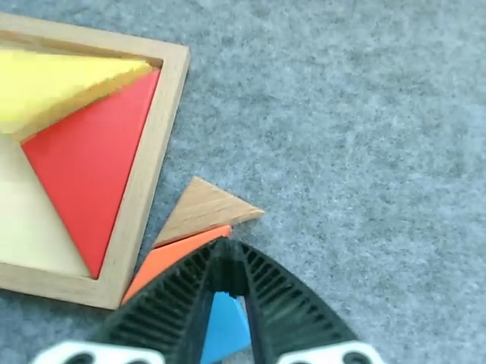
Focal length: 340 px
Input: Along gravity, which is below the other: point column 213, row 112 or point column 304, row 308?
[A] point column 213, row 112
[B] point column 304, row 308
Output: A
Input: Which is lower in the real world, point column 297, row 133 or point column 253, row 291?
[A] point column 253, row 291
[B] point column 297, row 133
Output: B
